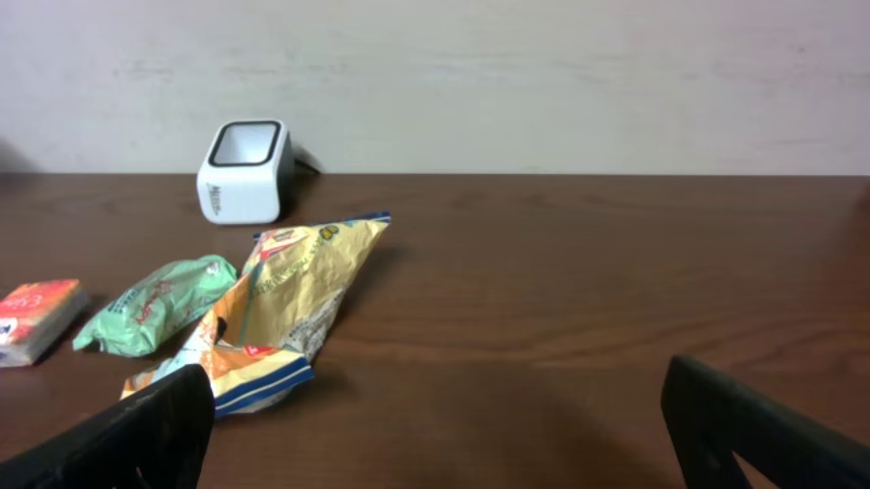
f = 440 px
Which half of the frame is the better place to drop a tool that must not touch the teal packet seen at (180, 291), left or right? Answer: right
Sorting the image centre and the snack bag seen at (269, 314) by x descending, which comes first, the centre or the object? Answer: the centre
